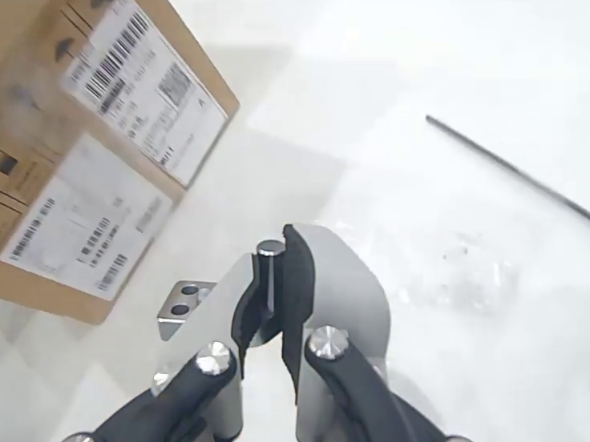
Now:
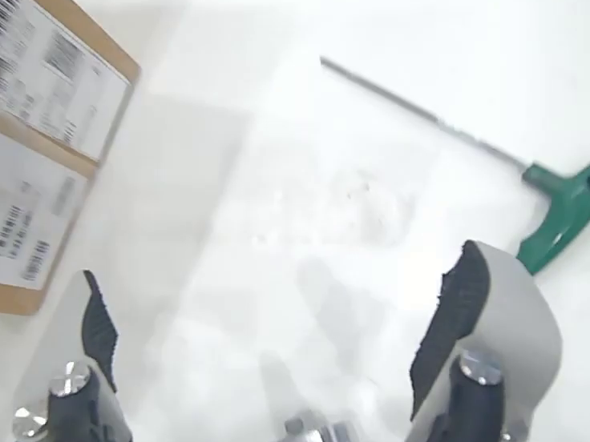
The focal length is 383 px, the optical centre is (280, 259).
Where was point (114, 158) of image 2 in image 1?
[201, 185]
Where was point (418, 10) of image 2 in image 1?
[531, 80]
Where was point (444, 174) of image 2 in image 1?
[549, 250]
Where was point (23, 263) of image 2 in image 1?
[101, 273]
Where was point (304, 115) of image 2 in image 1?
[400, 169]
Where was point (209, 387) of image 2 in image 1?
[266, 434]
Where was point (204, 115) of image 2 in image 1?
[296, 156]
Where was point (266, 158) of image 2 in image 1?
[356, 206]
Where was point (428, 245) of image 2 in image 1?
[530, 324]
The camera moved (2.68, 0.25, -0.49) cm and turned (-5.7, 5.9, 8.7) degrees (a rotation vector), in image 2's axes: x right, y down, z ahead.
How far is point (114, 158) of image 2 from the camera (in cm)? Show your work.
Match in image 1: (201, 185)
Lens distortion: small
Corrected for the turn = (201, 185) rotated by (5.7, -5.9, -8.7) degrees = (143, 159)
Shift in x = 143 − 114 = 29 px
Pixels from centre = 143 − 280 = -137 px
Depth = (focal length × move right − pixels from centre × move ahead) / shift = (383 × 2.68 − (-137) × (-0.49)) / 29 = (1026.44 − 67.13) / 29 = 959.31 / 29 = 33.1 cm
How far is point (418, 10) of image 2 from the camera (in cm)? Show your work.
Match in image 1: (531, 80)
Lens distortion: too large to triangulate
Estimated depth ≈ 24.5 cm
